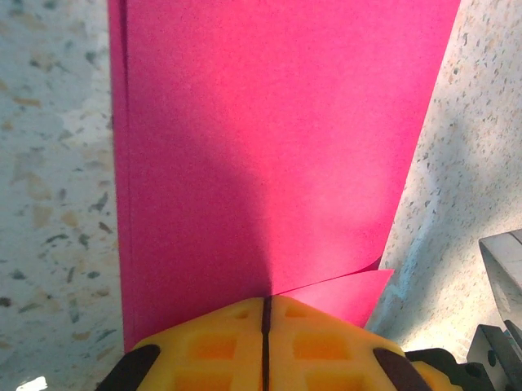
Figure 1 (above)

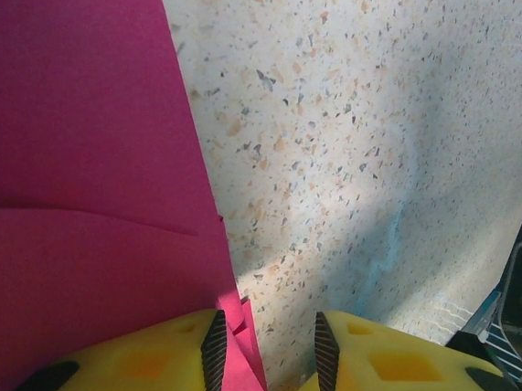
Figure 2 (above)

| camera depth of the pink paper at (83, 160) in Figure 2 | 0.063 metres |
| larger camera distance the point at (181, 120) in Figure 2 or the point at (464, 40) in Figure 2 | the point at (464, 40) in Figure 2 |
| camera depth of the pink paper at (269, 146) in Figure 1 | 0.072 metres |
